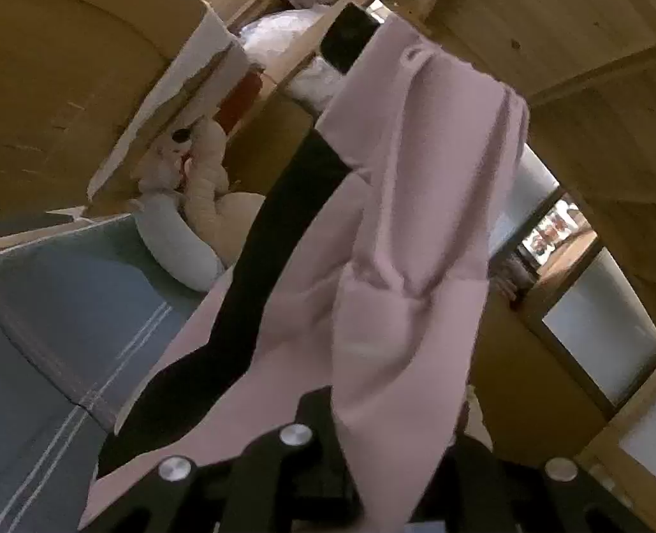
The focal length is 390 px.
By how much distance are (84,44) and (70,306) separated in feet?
1.199

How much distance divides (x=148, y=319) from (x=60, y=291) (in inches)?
6.66

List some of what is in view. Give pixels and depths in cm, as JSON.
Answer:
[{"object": "sleeve", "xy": [415, 248], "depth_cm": 7.6}]

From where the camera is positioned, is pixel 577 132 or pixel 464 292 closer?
pixel 464 292

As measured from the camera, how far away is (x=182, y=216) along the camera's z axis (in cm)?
84.0

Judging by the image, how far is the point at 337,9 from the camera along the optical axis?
0.975 meters

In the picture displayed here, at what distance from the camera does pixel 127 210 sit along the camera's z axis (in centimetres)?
80.4

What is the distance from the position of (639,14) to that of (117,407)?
96.4 centimetres

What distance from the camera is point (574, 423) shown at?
1.325m

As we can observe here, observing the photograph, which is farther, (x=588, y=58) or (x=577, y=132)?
(x=577, y=132)

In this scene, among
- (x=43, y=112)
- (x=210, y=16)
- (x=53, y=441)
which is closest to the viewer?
(x=53, y=441)

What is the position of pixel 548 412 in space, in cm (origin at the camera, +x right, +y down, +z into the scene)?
(86.3, 59.2, 131.0)

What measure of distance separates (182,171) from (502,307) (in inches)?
41.69

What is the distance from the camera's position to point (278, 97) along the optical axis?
1098 millimetres

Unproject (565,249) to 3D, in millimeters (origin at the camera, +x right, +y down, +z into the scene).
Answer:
(937, -64, 1360)

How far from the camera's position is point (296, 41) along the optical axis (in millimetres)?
1006

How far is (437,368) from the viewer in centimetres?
7.2

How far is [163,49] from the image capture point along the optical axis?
51.6 centimetres
